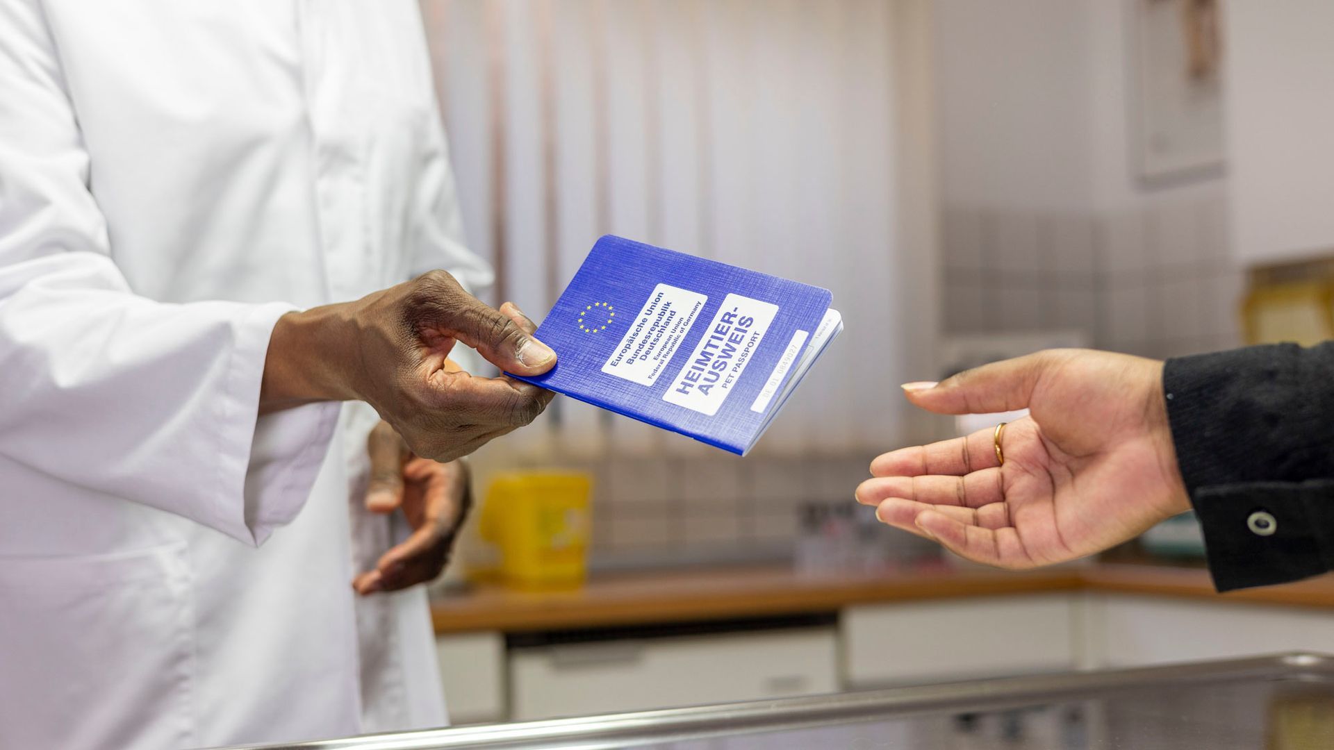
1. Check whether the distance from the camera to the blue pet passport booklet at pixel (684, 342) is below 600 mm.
No.
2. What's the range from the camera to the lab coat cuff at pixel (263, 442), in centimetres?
Somewhere near 100.0 cm.
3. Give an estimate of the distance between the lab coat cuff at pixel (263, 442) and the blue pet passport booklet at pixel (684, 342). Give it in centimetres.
Estimated: 25.7 cm.
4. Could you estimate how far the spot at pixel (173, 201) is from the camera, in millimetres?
1060 mm from the camera.
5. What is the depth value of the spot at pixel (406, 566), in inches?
About 43.4 in from the camera.
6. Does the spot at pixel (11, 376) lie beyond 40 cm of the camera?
Yes.
